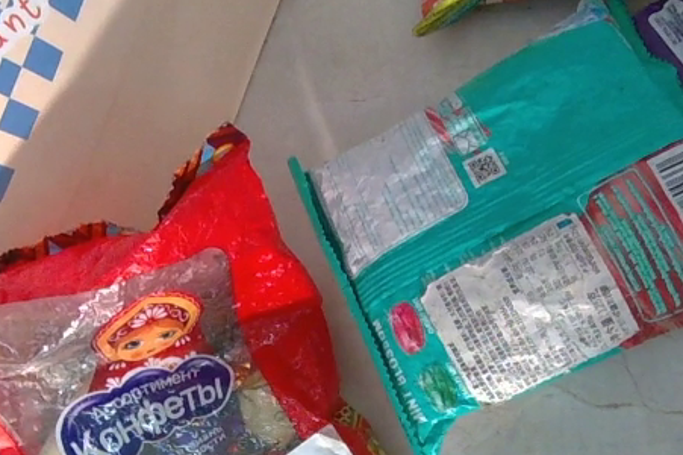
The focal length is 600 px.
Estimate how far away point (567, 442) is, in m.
0.224
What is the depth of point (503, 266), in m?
0.200
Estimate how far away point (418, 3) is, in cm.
27.7
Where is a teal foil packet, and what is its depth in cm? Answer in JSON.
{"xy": [553, 240], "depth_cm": 19.6}
